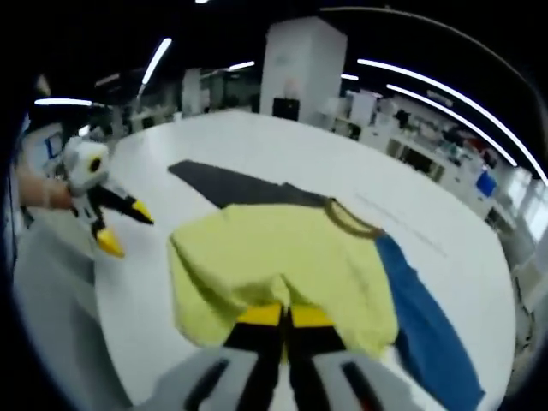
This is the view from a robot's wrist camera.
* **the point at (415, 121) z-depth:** 3.61 meters
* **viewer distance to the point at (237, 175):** 0.44 meters
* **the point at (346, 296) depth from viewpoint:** 0.21 meters
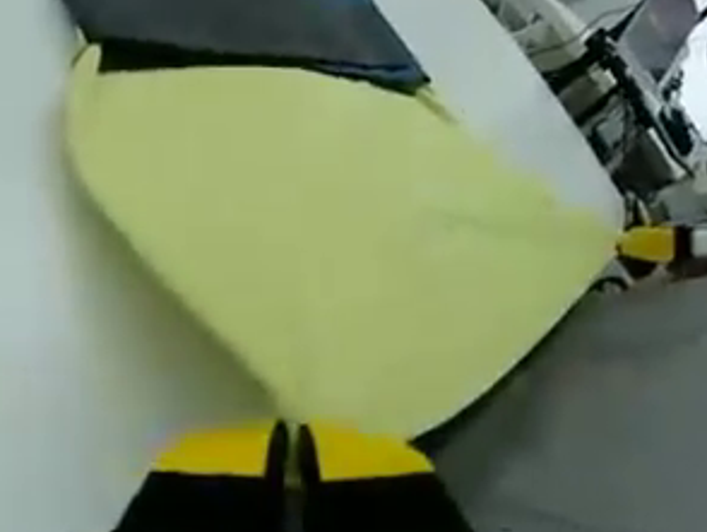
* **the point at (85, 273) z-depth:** 0.19 meters
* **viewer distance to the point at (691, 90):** 3.70 meters
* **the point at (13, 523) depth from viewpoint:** 0.13 meters
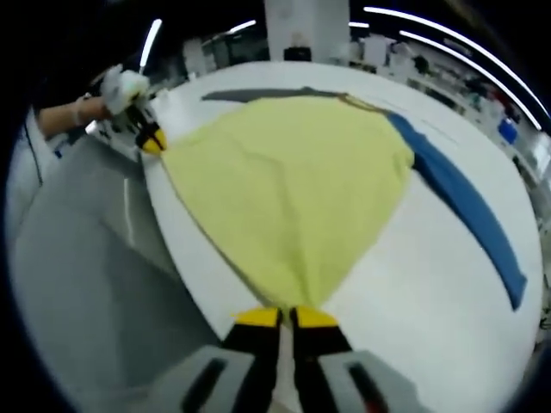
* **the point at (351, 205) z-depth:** 0.17 meters
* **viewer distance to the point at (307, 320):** 0.09 meters
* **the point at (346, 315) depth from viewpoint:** 0.11 meters
